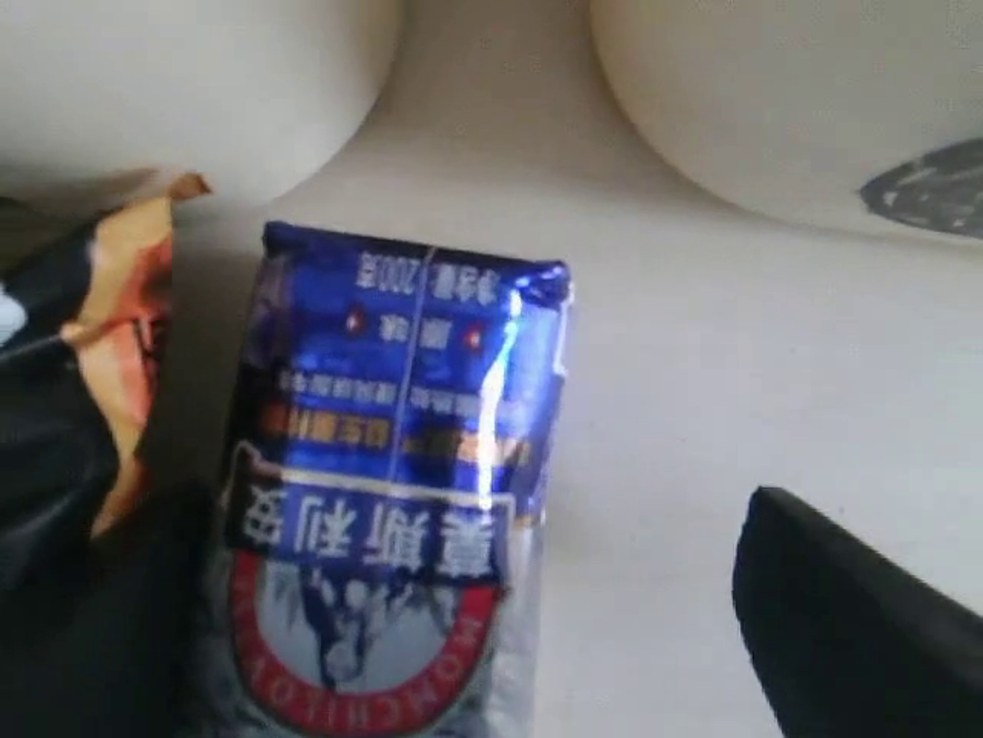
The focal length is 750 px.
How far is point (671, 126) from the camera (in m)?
0.128
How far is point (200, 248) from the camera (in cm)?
14.7
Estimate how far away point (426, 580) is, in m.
0.093
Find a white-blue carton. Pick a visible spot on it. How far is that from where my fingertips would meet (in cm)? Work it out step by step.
Where the fingertips would meet: at (483, 537), depth ≈ 12.0 cm
White-blue carton: at (392, 400), depth ≈ 9.6 cm
Ahead = object depth - fingertip depth = 9.6 - 12.0 = -2.4 cm
Right of the fingertips ≈ -1.2 cm
Down from the fingertips ≈ -2.4 cm
Total distance = sqrt(ahead^2 + right^2 + down^2) = sqrt((-2.4)^2 + (-1.2)^2 + (-2.4)^2) = 3.6 cm
